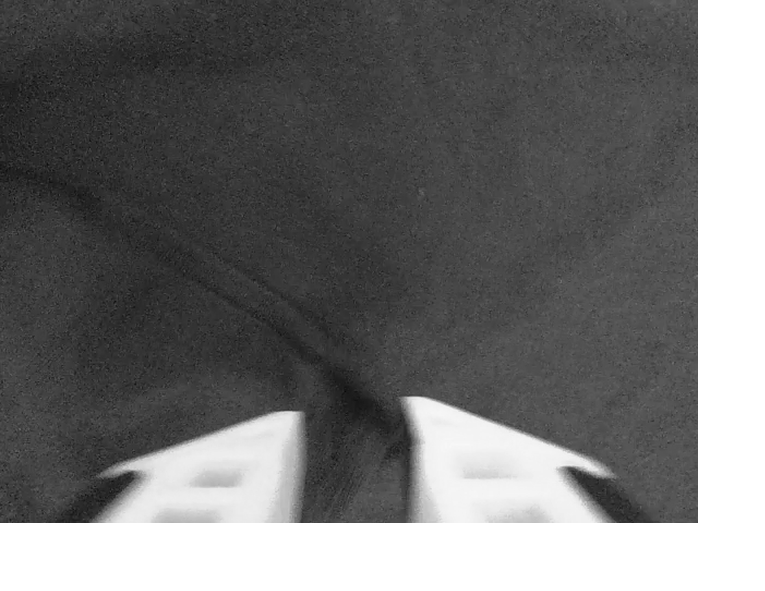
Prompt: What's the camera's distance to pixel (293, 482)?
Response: about 0.087 metres

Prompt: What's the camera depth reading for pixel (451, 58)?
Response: about 0.116 metres

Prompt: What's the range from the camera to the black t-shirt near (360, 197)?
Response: about 0.116 metres

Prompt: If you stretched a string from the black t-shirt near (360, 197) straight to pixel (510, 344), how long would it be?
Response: about 0.066 metres

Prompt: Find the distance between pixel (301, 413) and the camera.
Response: about 0.122 metres

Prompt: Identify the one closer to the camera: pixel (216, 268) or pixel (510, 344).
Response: pixel (216, 268)

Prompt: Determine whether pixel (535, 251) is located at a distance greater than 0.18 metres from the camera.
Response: nope

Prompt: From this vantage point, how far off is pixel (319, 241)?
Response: about 0.116 metres

